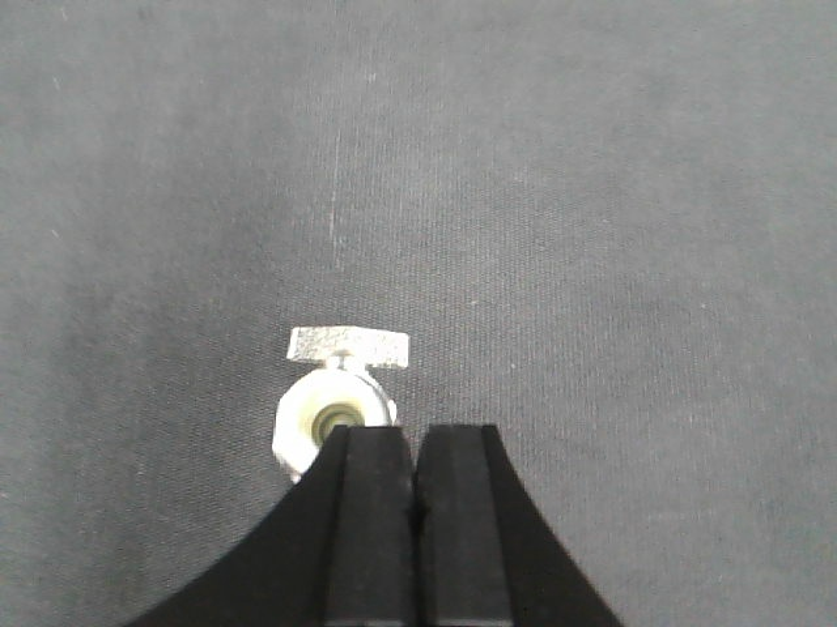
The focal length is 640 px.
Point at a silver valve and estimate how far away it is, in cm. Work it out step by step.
Position in the image: (338, 395)
Opposite edges: (283, 395), (395, 415)
Span in pixels = √((395 - 283)² + (415 - 395)²) = 114 px
Actual span ≈ 3.9 cm
Distance = focal length · actual span / span in pixels = 640 · 3.9 / 114 = 21.9 cm
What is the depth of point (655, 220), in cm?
32.6
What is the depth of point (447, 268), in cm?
32.2
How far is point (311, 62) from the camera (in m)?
0.347
